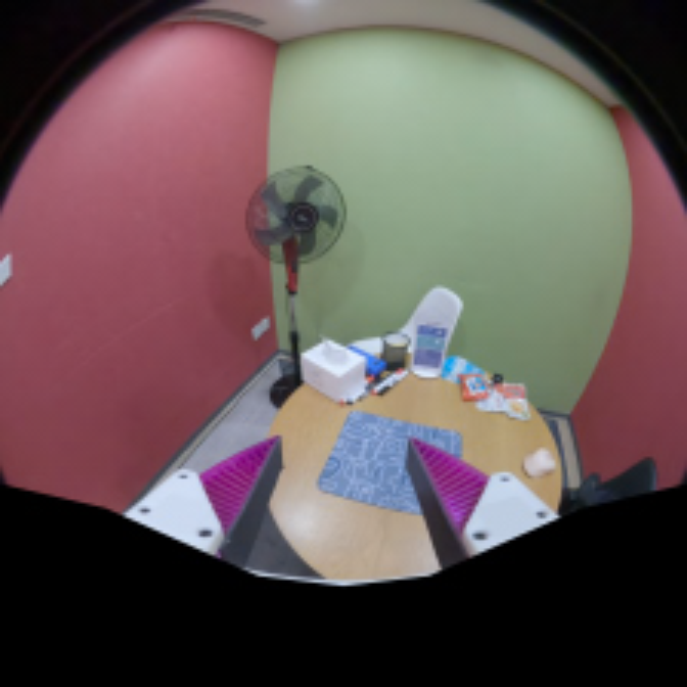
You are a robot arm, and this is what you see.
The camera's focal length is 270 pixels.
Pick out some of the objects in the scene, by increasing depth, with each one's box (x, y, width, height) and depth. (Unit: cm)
- beige round object: [524, 448, 31, 30], 46.8 cm
- blue patterned placemat: [319, 411, 144, 104], 55.4 cm
- white tissue box: [301, 344, 64, 58], 67.7 cm
- orange snack packet: [460, 374, 31, 28], 73.6 cm
- orange snack packet: [494, 383, 34, 16], 74.0 cm
- blue plastic object: [347, 347, 39, 30], 80.8 cm
- blue snack packet: [442, 356, 43, 27], 86.8 cm
- black standing fan: [245, 166, 102, 242], 99.6 cm
- white chair: [350, 288, 113, 68], 120.6 cm

